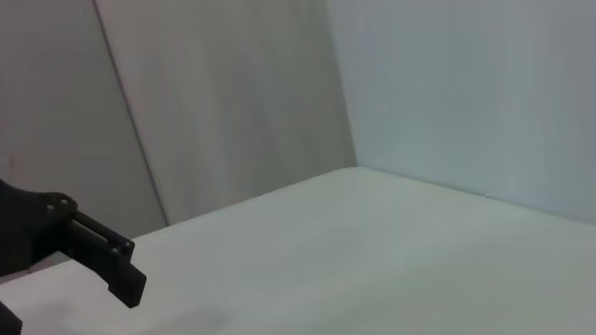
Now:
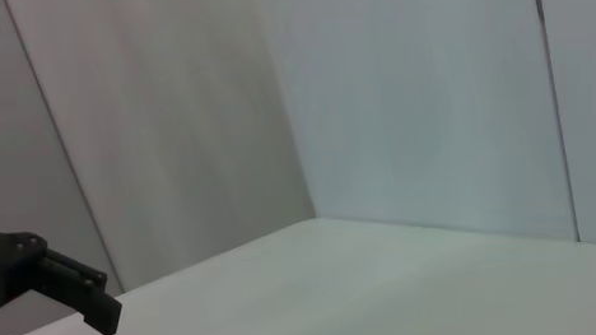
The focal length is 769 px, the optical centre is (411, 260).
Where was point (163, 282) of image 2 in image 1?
[199, 220]
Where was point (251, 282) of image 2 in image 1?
[286, 232]
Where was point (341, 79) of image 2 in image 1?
[395, 30]
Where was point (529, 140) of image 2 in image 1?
[583, 122]
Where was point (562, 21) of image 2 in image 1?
out of view
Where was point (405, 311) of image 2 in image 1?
[438, 289]
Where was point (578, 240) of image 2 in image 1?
out of view
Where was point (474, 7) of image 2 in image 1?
out of view
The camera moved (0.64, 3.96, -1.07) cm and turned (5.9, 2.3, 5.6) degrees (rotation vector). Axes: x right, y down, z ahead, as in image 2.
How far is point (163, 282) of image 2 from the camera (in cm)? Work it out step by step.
Same point in image 1: (199, 220)
Lens distortion: small
Corrected for the turn = (199, 220) rotated by (-5.9, -2.3, -5.6) degrees = (166, 322)
Shift in y = 322 - 282 = 40 px
Pixels from centre = 322 - 260 = 62 px
Depth = (focal length · move down - pixels from centre · move ahead) / shift = (769 · 3.96 - 62 · (-1.07)) / 40 = (3045.24 - (-66.34)) / 40 = 3111.58 / 40 = 77.8 cm
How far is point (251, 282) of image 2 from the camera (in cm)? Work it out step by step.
Same point in image 1: (286, 232)
Lens distortion: small
Corrected for the turn = (286, 232) rotated by (-5.9, -2.3, -5.6) degrees = (256, 325)
Shift in y = 325 - 282 = 43 px
Pixels from centre = 325 - 260 = 65 px
Depth = (focal length · move down - pixels from centre · move ahead) / shift = (769 · 3.96 - 65 · (-1.07)) / 43 = (3045.24 - (-69.55)) / 43 = 3114.79 / 43 = 72.4 cm
